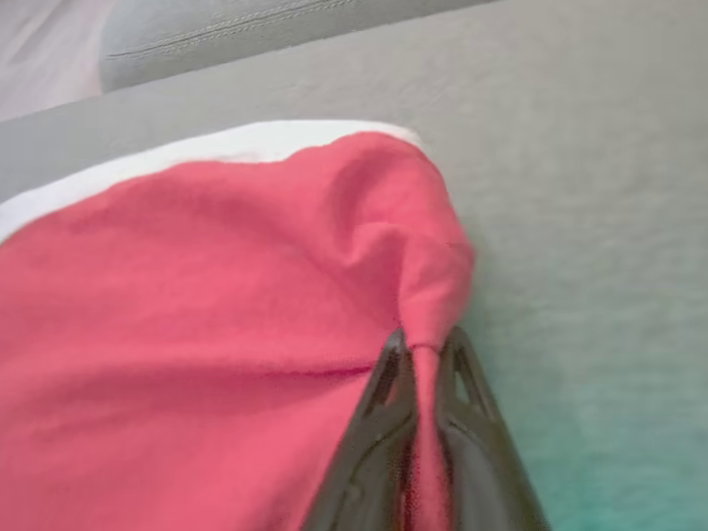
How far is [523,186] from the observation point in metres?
0.164

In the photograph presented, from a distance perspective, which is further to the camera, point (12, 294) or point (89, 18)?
point (89, 18)

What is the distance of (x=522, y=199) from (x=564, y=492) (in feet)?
0.305

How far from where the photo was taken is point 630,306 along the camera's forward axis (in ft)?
0.413

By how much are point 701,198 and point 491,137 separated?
0.075m

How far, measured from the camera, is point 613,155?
0.528ft

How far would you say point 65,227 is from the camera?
0.552 ft

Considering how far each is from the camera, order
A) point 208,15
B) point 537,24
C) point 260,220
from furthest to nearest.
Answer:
point 208,15
point 537,24
point 260,220

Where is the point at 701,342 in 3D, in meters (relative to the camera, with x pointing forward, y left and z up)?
(0.114, -0.088, -0.019)

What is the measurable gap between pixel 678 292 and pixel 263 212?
0.379ft

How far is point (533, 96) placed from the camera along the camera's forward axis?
194 mm

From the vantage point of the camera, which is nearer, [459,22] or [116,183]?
[116,183]

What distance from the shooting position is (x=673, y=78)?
0.177 meters

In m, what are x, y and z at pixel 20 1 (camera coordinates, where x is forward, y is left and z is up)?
(2.036, 1.228, 0.976)

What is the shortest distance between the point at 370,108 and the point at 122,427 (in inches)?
6.18

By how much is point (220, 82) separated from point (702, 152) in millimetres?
236

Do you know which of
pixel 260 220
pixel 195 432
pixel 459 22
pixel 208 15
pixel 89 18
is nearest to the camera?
pixel 195 432

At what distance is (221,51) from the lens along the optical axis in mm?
459

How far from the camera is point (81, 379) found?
0.438 feet

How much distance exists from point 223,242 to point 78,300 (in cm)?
4.6

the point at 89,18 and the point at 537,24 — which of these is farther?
the point at 89,18

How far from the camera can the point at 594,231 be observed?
0.144 meters

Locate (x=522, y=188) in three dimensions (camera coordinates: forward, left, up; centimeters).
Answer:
(16.3, -5.7, 2.6)
